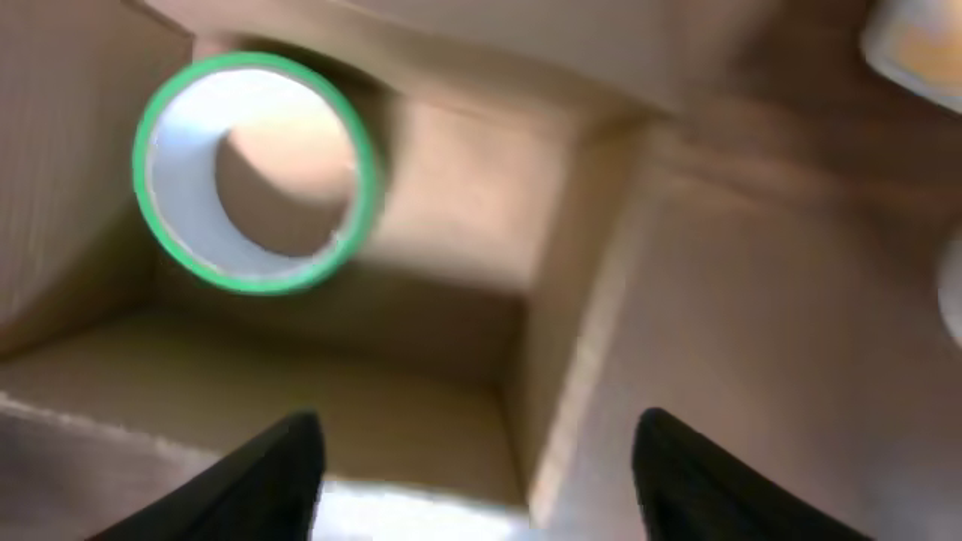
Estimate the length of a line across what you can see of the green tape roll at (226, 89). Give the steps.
Real span ≈ 9.2 cm
Opposite edges: (165, 84), (343, 262)
Span in the image = √((343 - 165)² + (262 - 84)²) = 252 px
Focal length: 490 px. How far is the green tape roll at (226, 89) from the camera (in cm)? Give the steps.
Distance = focal length × real span / span in the image = 490 × 9.2 / 252 = 17.9 cm
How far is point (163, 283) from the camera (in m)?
0.241
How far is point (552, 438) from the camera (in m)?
0.173
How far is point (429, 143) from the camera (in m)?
0.234
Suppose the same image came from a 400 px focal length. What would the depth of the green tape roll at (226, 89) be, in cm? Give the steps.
Distance = focal length × real span / span in the image = 400 × 9.2 / 252 = 14.6 cm
